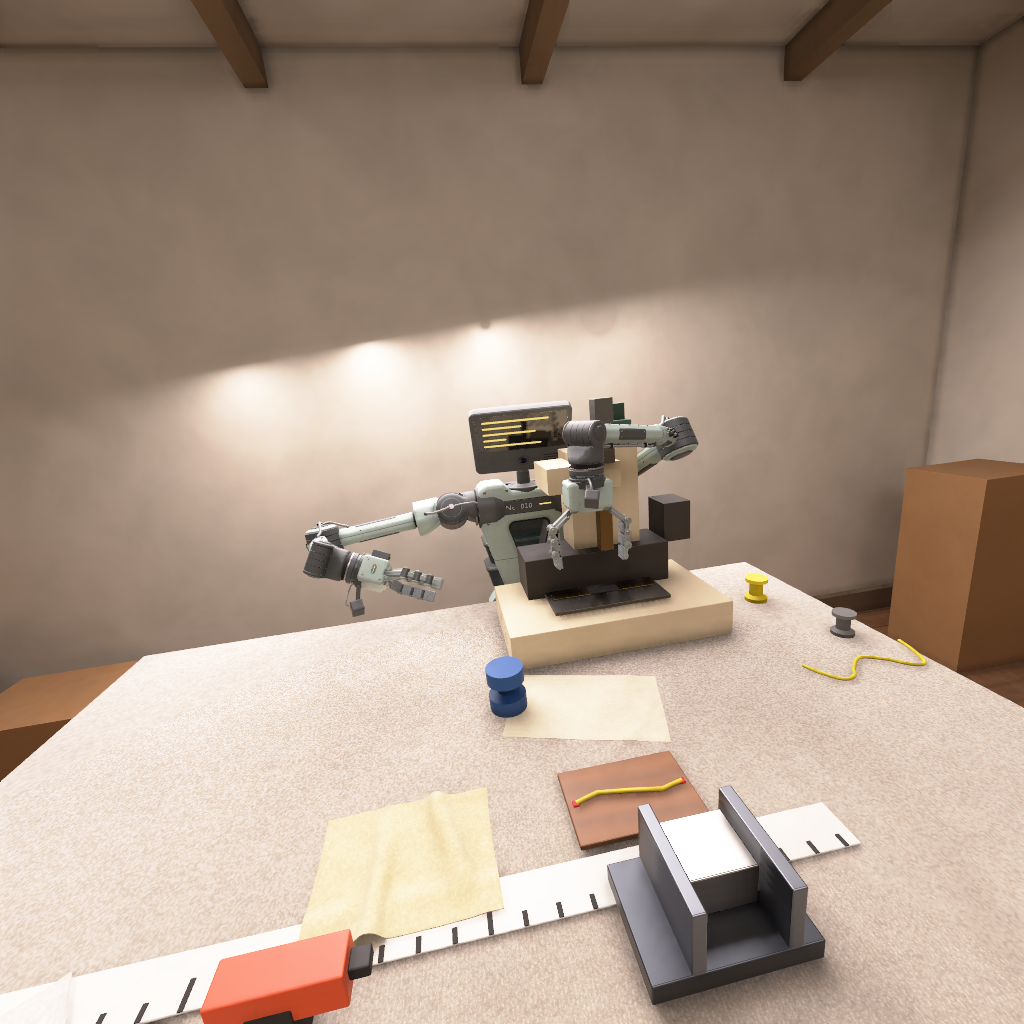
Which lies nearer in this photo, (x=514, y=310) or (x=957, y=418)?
(x=514, y=310)

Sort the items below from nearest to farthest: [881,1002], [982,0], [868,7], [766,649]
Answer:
[881,1002]
[766,649]
[868,7]
[982,0]

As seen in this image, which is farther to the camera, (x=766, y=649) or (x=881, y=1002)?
(x=766, y=649)

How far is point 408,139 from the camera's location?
175.2 cm

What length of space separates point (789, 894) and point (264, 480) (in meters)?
2.06

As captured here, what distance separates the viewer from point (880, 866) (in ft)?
1.75

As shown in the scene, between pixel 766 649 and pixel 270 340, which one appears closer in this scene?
pixel 766 649

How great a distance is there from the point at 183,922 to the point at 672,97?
2721mm

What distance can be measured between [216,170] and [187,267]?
0.36 m

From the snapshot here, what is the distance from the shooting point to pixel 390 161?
175.9 centimetres

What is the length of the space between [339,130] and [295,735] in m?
2.03

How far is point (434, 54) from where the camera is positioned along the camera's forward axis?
67.07 inches

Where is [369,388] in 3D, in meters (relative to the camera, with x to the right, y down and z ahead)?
(-0.595, -0.516, 1.934)

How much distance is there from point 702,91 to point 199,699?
8.831ft

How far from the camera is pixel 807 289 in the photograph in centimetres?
212.7

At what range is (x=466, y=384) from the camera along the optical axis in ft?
6.53

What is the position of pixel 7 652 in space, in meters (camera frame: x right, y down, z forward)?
(-2.128, 0.592, 1.953)

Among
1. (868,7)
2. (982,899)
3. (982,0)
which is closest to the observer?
(982,899)

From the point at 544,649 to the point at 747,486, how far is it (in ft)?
5.86

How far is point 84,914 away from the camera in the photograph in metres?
0.57

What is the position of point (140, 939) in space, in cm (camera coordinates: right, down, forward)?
(-42.9, 49.4, 53.5)

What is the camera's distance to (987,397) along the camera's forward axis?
2.13m

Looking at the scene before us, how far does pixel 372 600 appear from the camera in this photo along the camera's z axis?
7.048 ft
